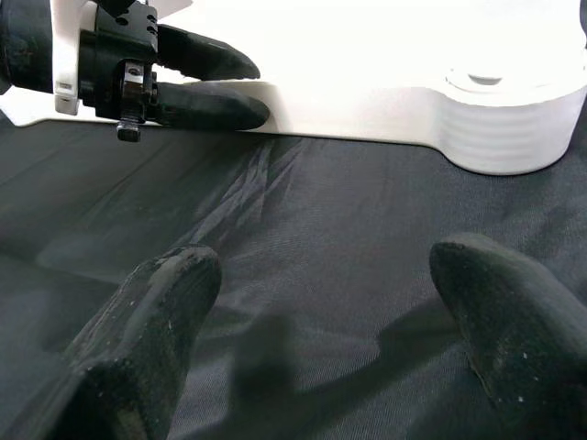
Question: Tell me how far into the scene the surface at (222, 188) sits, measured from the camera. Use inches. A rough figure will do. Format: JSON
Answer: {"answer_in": 8}

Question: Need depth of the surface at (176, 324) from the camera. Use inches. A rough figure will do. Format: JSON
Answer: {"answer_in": 3}

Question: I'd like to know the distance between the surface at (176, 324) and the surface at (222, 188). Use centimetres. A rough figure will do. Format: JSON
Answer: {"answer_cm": 15}

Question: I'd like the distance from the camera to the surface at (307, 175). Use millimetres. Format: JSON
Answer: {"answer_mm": 204}

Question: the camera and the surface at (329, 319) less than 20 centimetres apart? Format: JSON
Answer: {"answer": true}

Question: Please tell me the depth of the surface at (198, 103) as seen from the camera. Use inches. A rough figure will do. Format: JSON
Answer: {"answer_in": 8}

